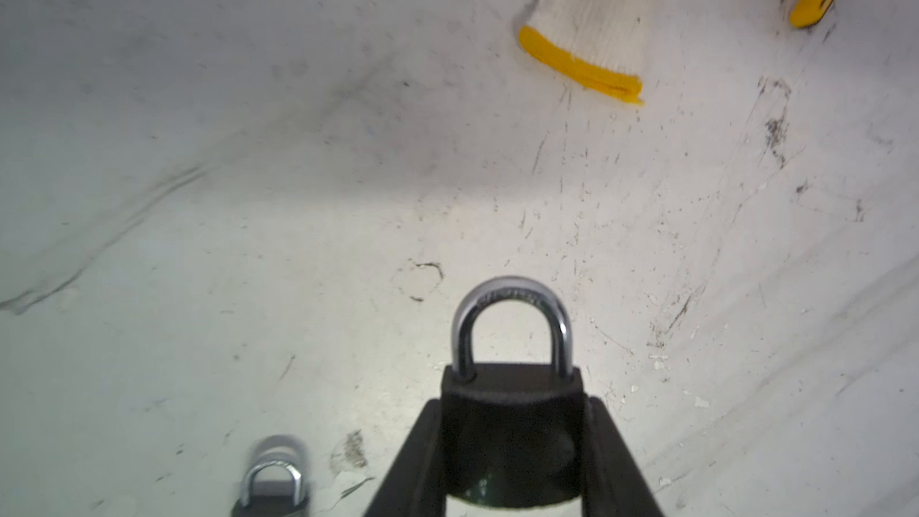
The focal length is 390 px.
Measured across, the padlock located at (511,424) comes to 3 cm.
